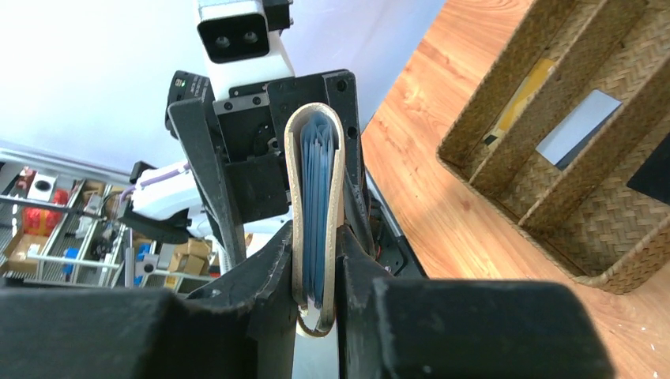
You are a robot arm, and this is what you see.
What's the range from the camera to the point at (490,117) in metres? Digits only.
0.473
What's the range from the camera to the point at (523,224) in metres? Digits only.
0.343
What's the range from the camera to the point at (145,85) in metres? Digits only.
0.662
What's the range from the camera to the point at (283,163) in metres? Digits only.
0.250
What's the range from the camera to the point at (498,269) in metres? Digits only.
0.415
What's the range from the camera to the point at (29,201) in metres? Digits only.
0.681
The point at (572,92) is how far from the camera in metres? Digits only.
0.379
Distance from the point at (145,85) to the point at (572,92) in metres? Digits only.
0.704
